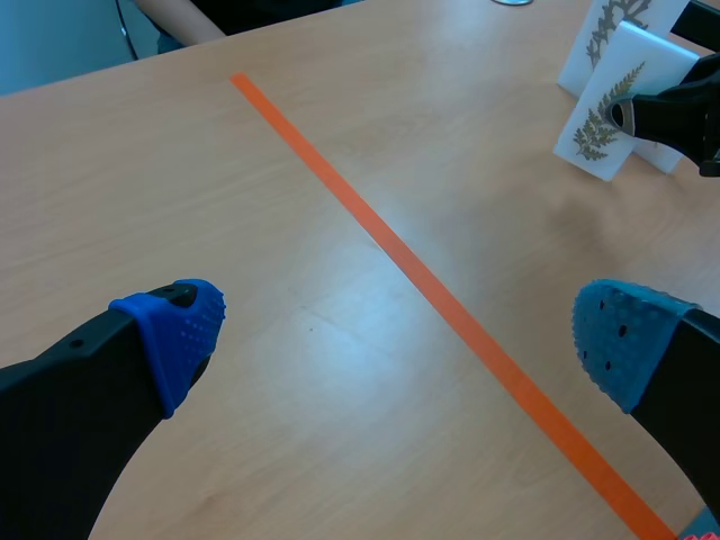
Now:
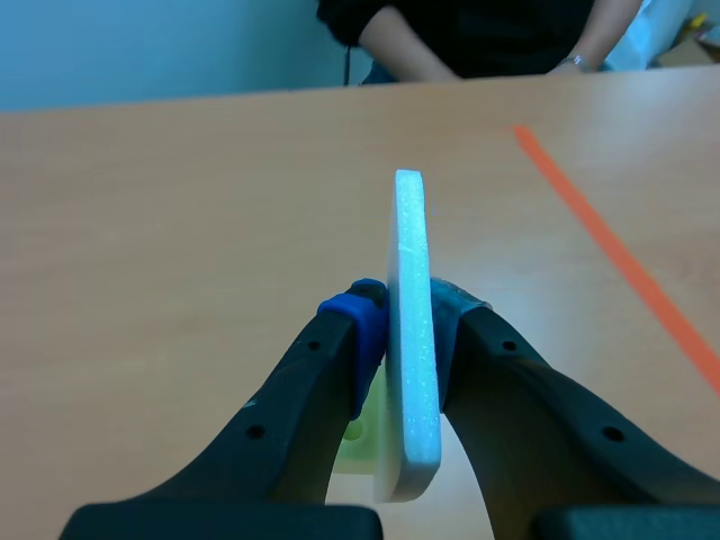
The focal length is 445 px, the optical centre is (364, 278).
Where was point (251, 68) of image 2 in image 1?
[40, 71]
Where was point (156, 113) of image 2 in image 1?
out of view
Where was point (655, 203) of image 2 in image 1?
[339, 107]
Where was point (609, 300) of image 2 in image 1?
[294, 182]
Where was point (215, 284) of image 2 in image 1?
out of view
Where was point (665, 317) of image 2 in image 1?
[332, 183]
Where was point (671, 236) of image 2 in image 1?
[346, 128]
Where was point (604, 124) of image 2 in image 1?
[308, 57]
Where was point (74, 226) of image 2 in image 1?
out of view
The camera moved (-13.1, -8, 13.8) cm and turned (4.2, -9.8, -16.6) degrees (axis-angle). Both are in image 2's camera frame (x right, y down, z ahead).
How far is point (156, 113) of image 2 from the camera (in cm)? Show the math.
In image 1: out of view, so can't triangulate
Depth by eye ≈ 38.6 cm
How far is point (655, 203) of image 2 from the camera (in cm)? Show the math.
In image 1: (339, 107)
Lens distortion: small
Without the rotation = (339, 107) rotated by (-4.2, 9.8, 16.6) degrees = (459, 152)
Shift in x = 459 - 655 = -196 px
Pixels from centre = 459 - 364 = 95 px
Depth = (focal length × move right - pixels from centre × move ahead) / shift = (445 × (-13.1) - 95 × 13.8) / (-196) = (-5829.5 - 1311) / (-196) = -7140.5 / (-196) = 36.4 cm
